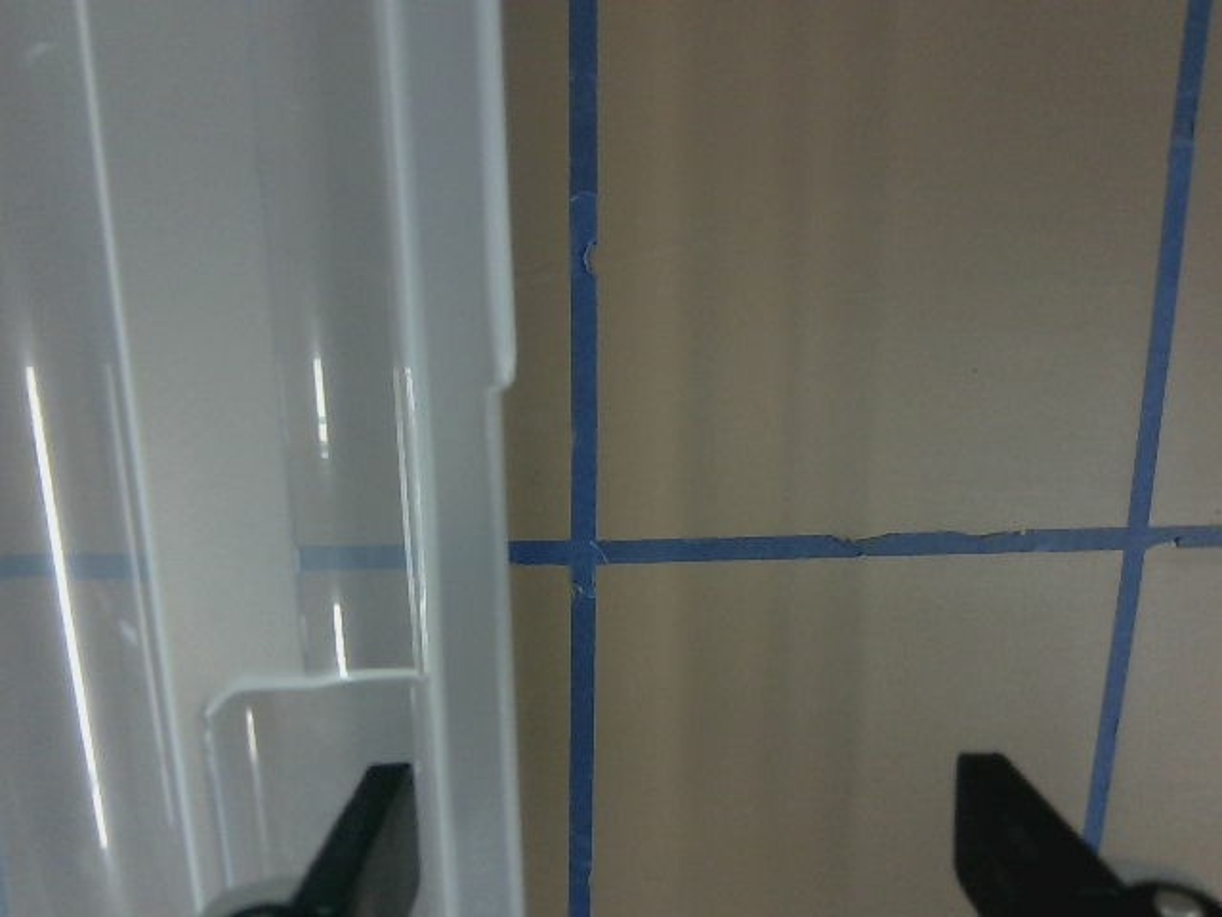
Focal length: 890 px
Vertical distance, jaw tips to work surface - 7.6 in.
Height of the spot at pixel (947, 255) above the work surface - 0.0 in.
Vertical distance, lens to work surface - 13.2 in.
